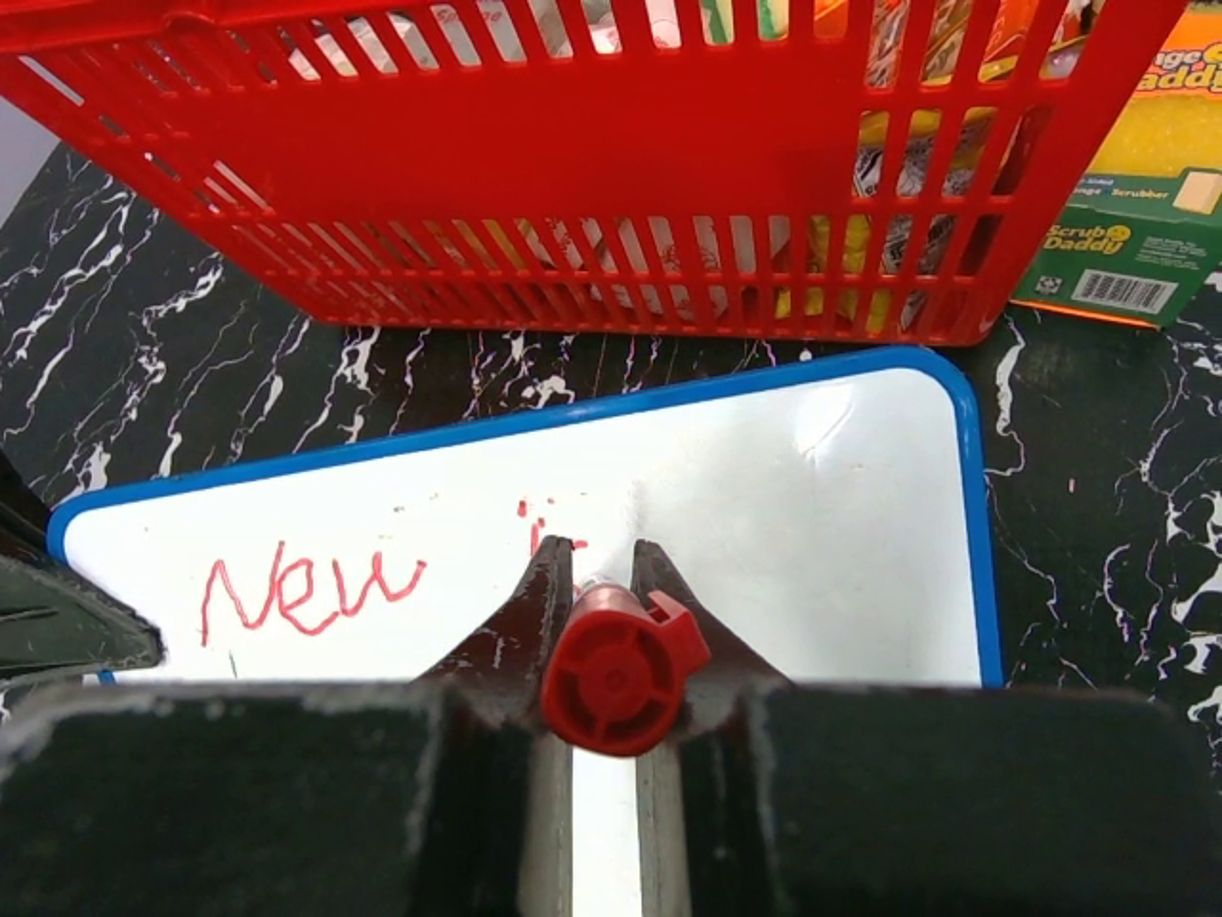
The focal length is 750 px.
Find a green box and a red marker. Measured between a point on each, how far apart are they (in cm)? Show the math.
Green box: pixel (1131, 256), depth ~ 30.8 cm
Red marker: pixel (621, 663), depth ~ 7.4 cm
Gap across the image ~ 23.8 cm
Depth gap = 30.8 - 7.4 = 23.4 cm
Distance = sqrt(gap across the image**2 + depth gap**2) = sqrt(23.8**2 + 23.4**2) = 33.4 cm
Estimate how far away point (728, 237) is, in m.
0.299
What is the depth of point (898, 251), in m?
0.295
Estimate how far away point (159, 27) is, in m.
0.234
